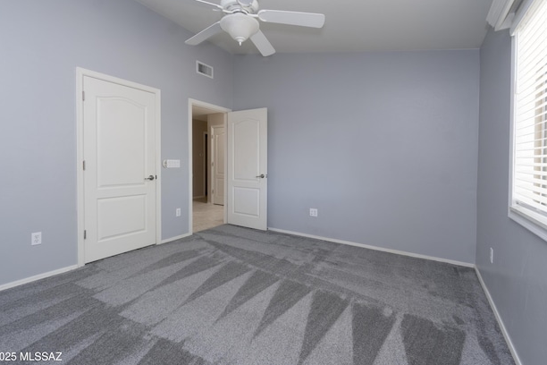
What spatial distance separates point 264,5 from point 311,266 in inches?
113

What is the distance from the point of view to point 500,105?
6.94 ft

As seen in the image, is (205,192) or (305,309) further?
(205,192)

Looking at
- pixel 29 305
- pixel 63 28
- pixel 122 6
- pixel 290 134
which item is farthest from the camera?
pixel 290 134

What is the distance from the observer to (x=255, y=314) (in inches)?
75.8

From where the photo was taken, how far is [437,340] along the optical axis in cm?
168

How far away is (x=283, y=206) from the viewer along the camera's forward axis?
426 centimetres

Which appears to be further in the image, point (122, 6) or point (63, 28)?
point (122, 6)

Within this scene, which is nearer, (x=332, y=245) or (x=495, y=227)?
(x=495, y=227)

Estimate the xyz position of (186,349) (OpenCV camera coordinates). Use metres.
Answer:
(-0.54, 1.03, 1.55)

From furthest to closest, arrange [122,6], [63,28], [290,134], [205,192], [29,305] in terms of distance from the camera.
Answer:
[205,192]
[290,134]
[122,6]
[63,28]
[29,305]

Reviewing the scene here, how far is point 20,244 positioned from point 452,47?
4.95 meters

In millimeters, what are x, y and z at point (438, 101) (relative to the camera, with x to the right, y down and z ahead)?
(1998, -981, 3087)

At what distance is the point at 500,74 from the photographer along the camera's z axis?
2156 mm

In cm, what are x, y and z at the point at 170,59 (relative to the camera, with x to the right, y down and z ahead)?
(-145, -172, 351)

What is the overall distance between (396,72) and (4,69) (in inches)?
162

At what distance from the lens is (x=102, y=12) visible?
2774mm

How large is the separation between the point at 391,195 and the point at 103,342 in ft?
10.9

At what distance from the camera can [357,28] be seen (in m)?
2.85

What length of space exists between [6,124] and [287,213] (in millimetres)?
3446

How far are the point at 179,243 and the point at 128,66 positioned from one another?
2371 millimetres

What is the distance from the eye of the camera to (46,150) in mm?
2418

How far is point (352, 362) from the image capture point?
1.47m
